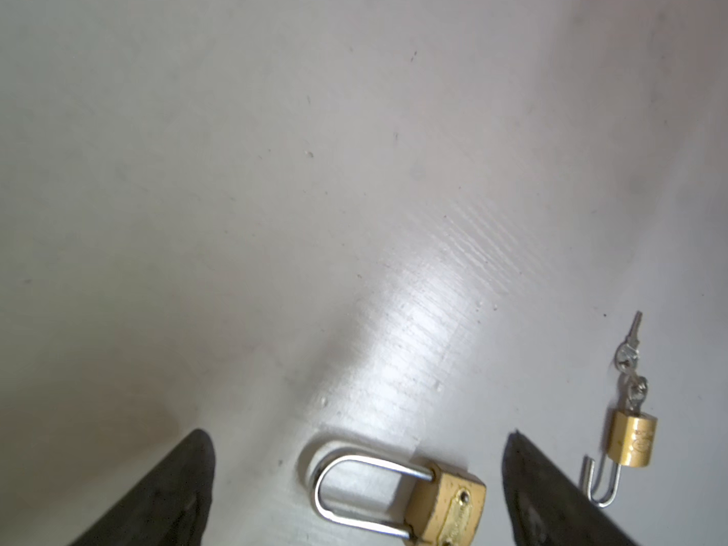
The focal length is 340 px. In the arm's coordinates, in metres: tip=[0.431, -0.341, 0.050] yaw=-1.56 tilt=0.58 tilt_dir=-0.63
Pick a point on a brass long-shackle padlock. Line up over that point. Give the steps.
Brass long-shackle padlock: pixel (446, 510)
Where the gripper would land: (326, 413)
Gap right in the image ≈ 0.045 m
Gap up in the image ≈ -0.038 m
Image right, in the arm's axes = (cos(yaw), sin(yaw)) = (cos(-1.56), sin(-1.56)) = (0.011, -1.000)
Image up, in the arm's axes = (-sin(yaw), cos(yaw)) = (1.000, 0.011)
Move = gap right × image right + gap up × image up = 0.045 × (0.011, -1.000) + (-0.038) × (1.000, 0.011) = (-0.038, -0.045) m
New position = tip + move = (0.431, -0.341) + (-0.038, -0.045) = (0.393, -0.386) m
Length of the move = √((-0.038)² + (-0.045)²) = 0.059 m
Lined up before moving (within 0.02 m)? 0.059 ≥ 0.02, so no
